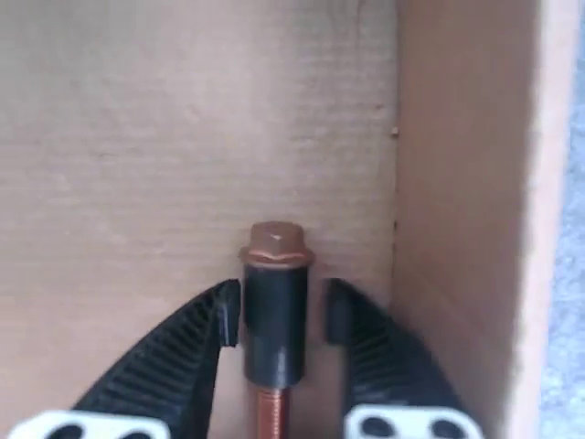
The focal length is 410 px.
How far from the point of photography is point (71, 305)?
0.145 m

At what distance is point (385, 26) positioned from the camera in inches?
5.02

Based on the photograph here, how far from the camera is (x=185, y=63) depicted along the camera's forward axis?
131 millimetres

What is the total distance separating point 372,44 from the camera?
0.128 meters

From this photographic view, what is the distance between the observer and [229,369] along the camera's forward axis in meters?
0.139

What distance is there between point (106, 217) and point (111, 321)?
3.7 cm

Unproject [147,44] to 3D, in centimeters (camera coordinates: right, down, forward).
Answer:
(-4.8, -5.5, 13.0)

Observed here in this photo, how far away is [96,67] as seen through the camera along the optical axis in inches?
5.21

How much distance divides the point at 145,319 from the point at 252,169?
65 millimetres

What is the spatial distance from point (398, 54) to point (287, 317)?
3.44 inches

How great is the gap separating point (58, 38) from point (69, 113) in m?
0.023

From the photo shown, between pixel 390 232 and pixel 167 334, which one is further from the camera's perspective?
pixel 390 232

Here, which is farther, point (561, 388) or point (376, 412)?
point (561, 388)

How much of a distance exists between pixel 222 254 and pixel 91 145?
56 millimetres

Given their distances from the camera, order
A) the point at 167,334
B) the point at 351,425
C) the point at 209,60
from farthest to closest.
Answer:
the point at 209,60 > the point at 167,334 > the point at 351,425

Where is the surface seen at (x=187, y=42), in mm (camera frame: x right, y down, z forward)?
(-35, -55, 130)

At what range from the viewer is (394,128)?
132 millimetres

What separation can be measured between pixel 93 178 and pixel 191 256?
0.041 metres

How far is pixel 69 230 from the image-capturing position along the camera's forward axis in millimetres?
141

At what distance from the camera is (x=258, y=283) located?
0.117m

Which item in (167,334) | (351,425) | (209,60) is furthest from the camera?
(209,60)

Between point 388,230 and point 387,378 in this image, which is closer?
point 387,378

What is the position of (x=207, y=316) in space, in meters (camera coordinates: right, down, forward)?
(-0.024, 0.026, 0.109)
